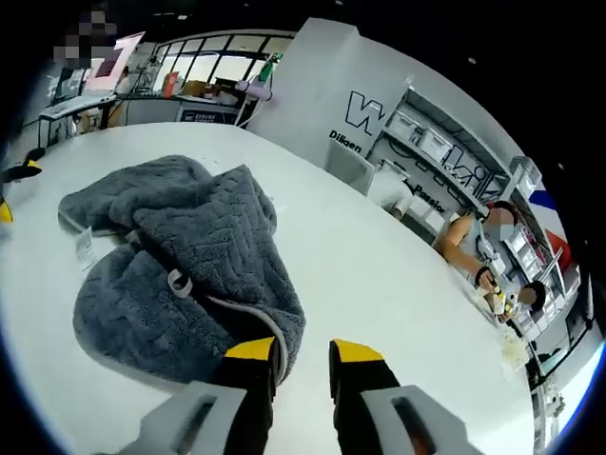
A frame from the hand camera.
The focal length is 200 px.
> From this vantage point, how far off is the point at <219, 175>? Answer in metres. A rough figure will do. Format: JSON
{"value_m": 0.25}
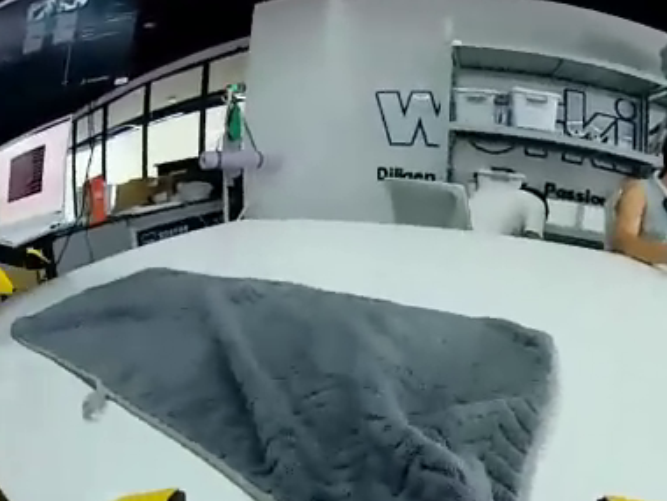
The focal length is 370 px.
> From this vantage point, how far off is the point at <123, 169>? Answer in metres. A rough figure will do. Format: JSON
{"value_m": 4.34}
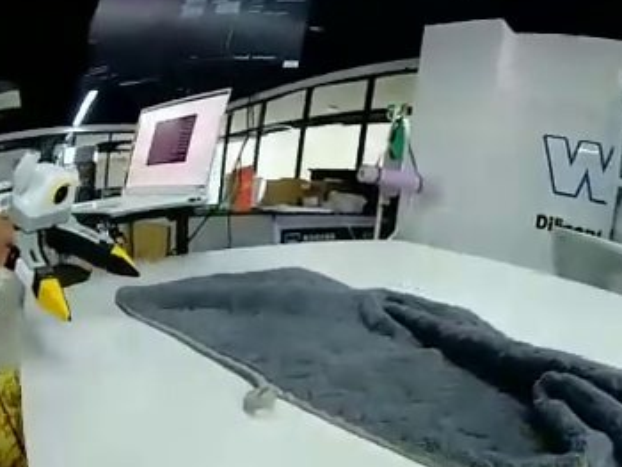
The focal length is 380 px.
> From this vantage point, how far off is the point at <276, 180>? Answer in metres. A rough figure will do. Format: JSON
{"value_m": 3.22}
